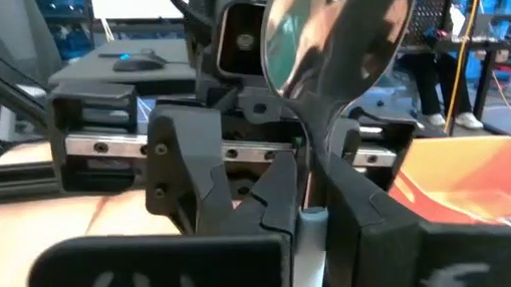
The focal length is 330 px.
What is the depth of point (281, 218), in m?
0.063
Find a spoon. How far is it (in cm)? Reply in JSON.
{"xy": [340, 4], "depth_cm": 9.0}
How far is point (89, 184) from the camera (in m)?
0.163
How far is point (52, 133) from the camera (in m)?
0.145
